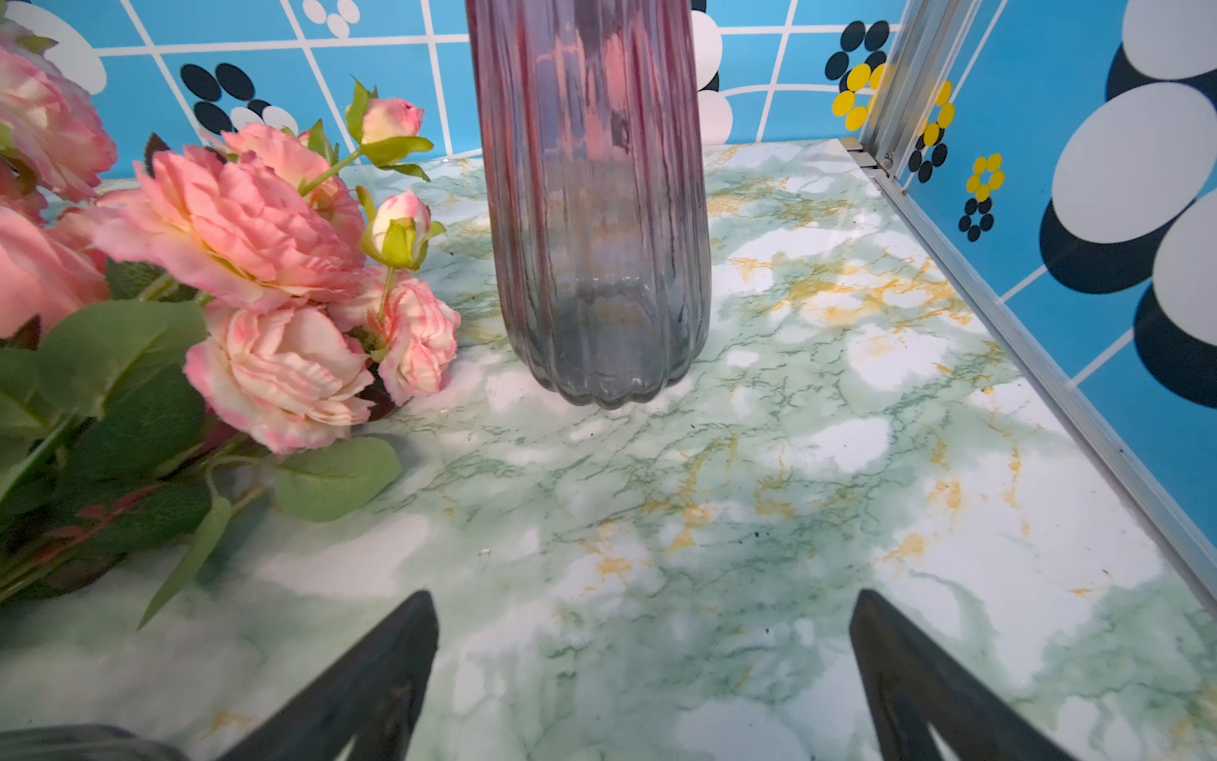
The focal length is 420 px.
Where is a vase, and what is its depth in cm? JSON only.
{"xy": [585, 77], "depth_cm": 12.3}
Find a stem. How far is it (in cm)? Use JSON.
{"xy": [310, 186], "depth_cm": 16.4}
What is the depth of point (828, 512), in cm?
18.2
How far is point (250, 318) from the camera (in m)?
0.15
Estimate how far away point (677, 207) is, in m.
0.14
